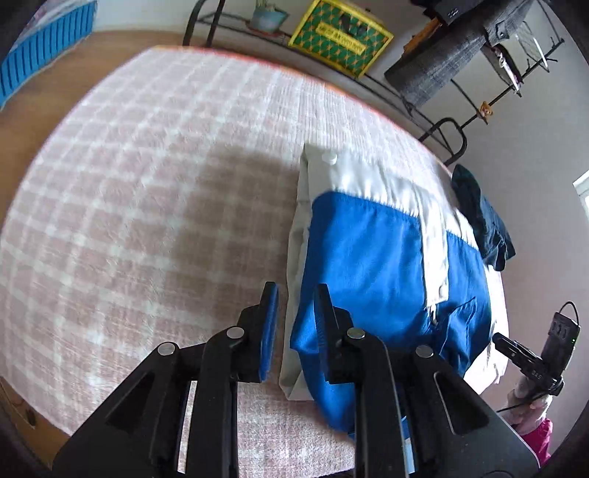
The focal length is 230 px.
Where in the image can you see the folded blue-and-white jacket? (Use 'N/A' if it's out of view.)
(372, 265)
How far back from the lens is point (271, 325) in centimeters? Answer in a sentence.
The estimated depth of point (271, 325) from the camera is 8.7 centimeters.
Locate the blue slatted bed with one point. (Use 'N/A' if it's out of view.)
N/A
